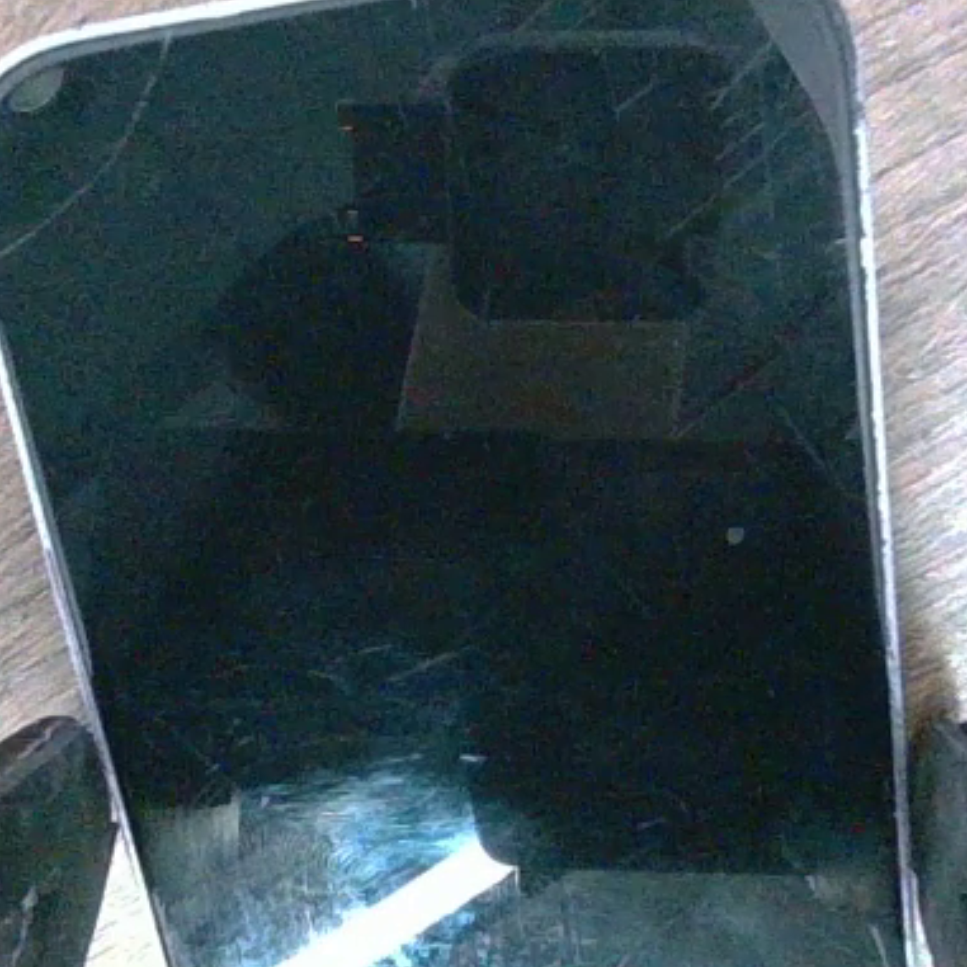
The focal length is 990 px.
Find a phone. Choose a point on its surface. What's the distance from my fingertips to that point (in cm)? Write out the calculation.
Where the fingertips would meet: at (511, 784), depth: about 9.5 cm
Phone: at (430, 305), depth: about 8.0 cm
Forward = object depth - fingertip depth = 8.0 - 9.5 = -1.5 cm
Right of the fingertips: about -0.7 cm
Down from the fingertips: about -4.4 cm
Straight-line distance = sqrt(forward^2 + right^2 + down^2) = sqrt((-1.5)^2 + (-0.7)^2 + (-4.4)^2) = 4.7 cm
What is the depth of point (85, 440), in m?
0.085
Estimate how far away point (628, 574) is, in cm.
8.5
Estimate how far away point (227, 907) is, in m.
0.094
